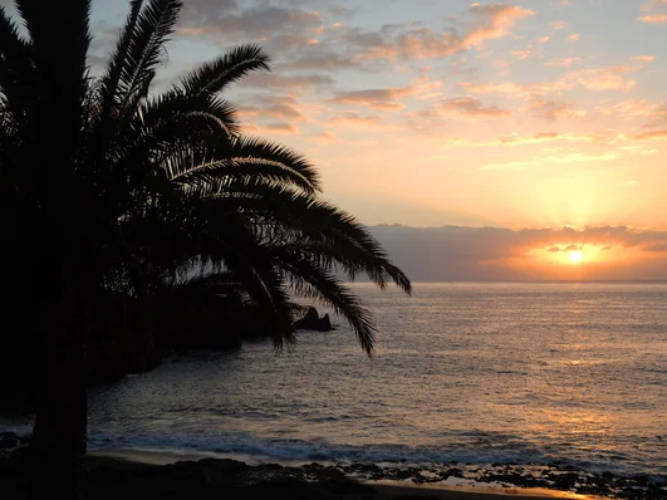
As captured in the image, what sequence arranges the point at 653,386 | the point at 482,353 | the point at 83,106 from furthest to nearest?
the point at 482,353, the point at 653,386, the point at 83,106

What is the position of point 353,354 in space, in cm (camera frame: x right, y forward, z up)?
(147, 4800, -768)

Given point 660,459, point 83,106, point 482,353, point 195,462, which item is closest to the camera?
point 83,106

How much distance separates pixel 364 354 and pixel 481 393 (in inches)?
728

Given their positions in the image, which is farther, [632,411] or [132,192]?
[632,411]

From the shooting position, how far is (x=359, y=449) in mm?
19188

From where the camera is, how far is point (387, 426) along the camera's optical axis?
892 inches

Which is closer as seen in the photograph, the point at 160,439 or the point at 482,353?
the point at 160,439

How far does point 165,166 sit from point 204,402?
802 inches

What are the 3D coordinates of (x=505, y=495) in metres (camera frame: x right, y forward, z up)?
(3.65, 13.93, -5.21)

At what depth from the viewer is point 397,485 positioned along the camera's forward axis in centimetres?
1471

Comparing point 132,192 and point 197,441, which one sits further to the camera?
point 197,441

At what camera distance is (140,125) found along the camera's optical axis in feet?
28.9

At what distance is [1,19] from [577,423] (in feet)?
72.2

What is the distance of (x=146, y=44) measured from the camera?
358 inches

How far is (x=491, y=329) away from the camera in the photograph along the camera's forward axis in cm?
7427

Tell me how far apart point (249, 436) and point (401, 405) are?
8.17 m

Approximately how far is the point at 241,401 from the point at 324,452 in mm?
10121

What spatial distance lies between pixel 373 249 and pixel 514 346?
49.0 m

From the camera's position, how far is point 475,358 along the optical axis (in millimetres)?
45448

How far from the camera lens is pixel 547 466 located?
1752 centimetres

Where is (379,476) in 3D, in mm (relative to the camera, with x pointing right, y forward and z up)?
(1106, 15626, -5401)

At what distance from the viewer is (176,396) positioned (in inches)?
1159
